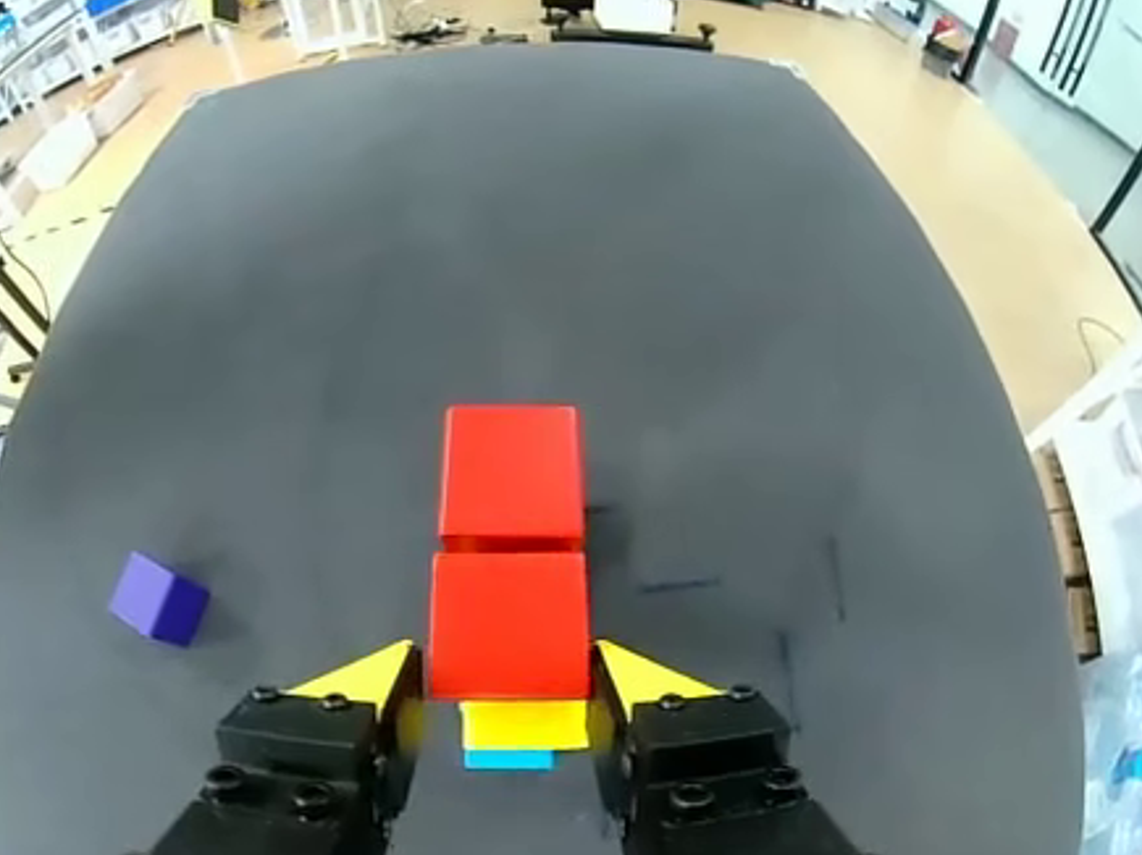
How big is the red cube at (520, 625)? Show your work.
Physical span ≈ 2.8 cm
Edge pixels: (431, 625), (586, 625)
Span in the image = 586 - 431 = 155 px
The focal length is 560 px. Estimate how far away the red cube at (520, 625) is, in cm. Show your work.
Distance from the camera = focal length · physical span / span in the image = 560 · 2.8 / 155 = 10.1 cm
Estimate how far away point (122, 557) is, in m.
0.225
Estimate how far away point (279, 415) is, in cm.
26.1
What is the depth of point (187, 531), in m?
0.233
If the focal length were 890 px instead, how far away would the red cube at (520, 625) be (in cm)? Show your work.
Distance from the camera = focal length · physical span / span in the image = 890 · 2.8 / 155 = 16.1 cm
